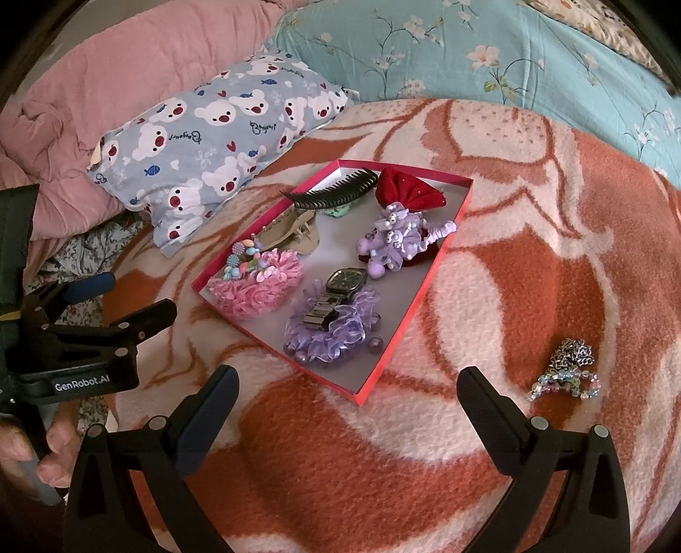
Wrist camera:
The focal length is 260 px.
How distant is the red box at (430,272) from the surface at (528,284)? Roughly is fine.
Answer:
around 11 cm
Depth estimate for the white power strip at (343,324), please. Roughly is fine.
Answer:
not found
